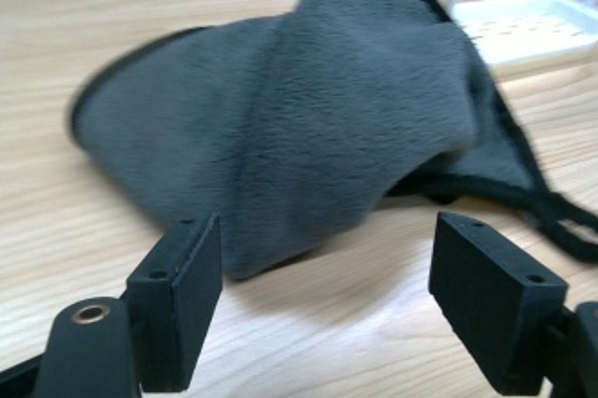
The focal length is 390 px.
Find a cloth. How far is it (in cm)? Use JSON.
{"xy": [305, 127], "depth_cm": 13.7}
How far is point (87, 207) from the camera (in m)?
0.18
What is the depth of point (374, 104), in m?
0.14
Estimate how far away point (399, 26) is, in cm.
17.5
